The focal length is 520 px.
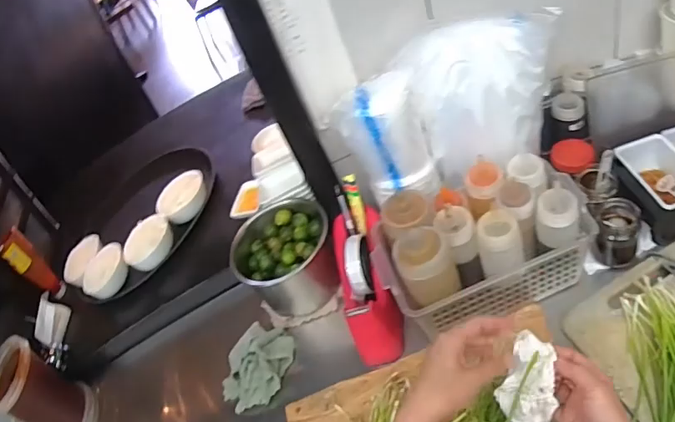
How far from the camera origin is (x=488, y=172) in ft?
2.06

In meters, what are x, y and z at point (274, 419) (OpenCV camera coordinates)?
(-0.103, 0.285, 0.695)

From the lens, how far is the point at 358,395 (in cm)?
65.6

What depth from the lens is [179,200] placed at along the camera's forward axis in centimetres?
97.4

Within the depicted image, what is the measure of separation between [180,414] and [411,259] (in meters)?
0.48

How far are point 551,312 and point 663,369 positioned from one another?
0.568 feet

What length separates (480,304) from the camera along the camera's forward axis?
605 mm

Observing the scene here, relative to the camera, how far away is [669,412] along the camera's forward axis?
1.489 feet

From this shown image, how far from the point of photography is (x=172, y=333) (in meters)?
0.88

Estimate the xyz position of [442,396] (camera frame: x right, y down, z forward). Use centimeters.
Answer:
(8.5, 15.4, 40.4)

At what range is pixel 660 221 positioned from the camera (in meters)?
0.62

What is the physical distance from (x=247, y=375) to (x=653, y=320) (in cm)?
56.4

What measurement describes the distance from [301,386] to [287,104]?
0.39 m

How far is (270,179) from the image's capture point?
0.84m

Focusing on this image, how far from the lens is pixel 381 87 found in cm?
63.1

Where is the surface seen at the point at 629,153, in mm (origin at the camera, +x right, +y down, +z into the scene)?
(424, -103, 680)
